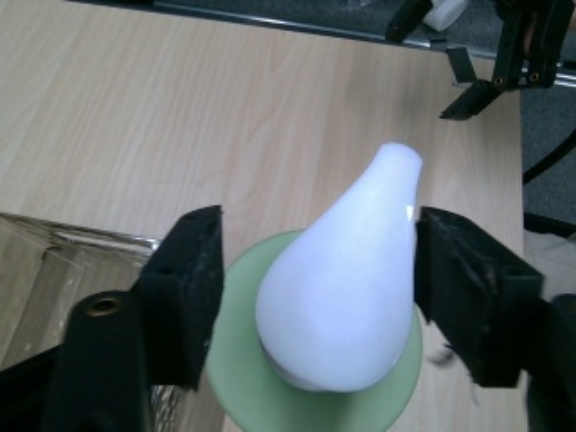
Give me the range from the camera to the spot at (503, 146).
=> 15 inches.
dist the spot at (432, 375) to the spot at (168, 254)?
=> 11 inches.
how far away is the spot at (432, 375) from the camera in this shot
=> 12 inches.
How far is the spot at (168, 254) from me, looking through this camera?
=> 3 inches.
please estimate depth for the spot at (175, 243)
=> 3 inches.
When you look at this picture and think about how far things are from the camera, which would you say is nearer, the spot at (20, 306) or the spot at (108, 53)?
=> The spot at (20, 306).
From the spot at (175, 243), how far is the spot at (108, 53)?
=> 16 inches.
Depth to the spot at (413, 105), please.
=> 16 inches.
